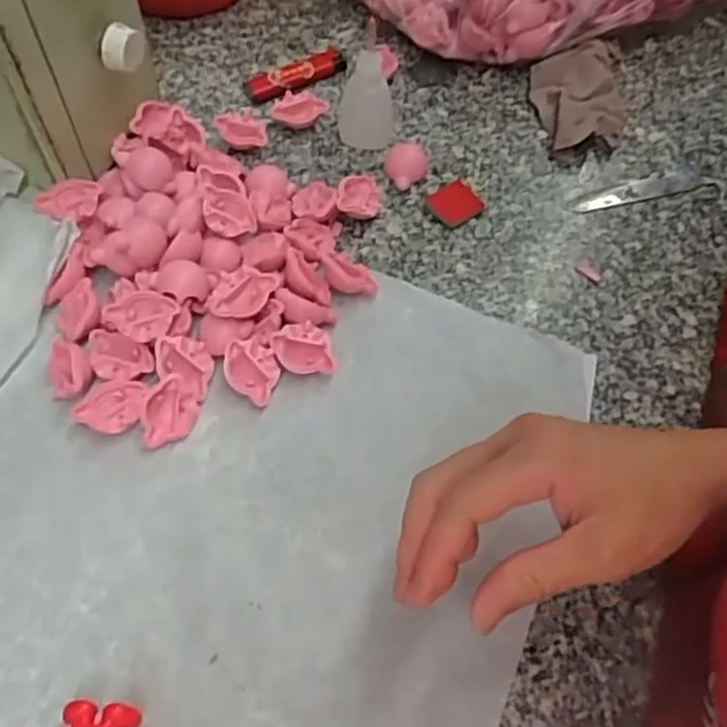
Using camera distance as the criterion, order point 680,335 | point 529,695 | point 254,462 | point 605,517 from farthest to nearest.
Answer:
point 680,335, point 254,462, point 529,695, point 605,517

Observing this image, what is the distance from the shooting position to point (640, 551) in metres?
0.264

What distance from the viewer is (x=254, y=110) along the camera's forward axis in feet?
1.648

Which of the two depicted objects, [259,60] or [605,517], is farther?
[259,60]

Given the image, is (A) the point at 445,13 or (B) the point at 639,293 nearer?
(B) the point at 639,293

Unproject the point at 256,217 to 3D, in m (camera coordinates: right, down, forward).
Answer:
(-0.064, -0.087, 0.431)

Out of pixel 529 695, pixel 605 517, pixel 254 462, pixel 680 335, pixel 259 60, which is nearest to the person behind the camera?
pixel 605 517

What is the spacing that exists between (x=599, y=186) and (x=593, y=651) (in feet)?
0.974

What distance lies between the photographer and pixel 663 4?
1.758ft

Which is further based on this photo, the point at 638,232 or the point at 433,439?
the point at 638,232

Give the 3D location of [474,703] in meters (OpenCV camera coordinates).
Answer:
(0.049, 0.150, 0.321)

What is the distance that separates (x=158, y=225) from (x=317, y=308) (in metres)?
0.106

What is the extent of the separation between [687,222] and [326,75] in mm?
269

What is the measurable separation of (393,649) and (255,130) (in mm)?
330

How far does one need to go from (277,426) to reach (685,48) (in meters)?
0.443

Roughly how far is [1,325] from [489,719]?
1.058 ft

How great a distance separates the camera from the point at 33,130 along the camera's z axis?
39.8 cm

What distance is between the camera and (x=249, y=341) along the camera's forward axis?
0.389m

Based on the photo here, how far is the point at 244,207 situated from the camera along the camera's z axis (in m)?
0.430

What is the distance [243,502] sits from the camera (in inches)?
14.30

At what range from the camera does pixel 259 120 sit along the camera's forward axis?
0.495 metres

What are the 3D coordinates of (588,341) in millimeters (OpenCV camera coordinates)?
(131, -13, 422)

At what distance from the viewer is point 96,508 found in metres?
0.358
